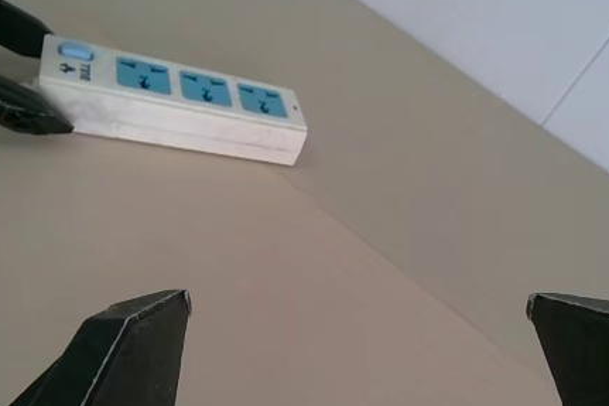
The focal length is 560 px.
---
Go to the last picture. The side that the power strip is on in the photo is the left.
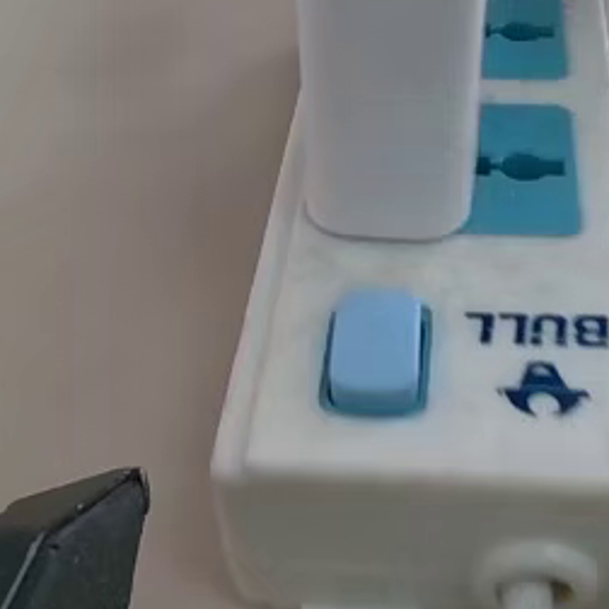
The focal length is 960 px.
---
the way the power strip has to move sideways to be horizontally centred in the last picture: left.
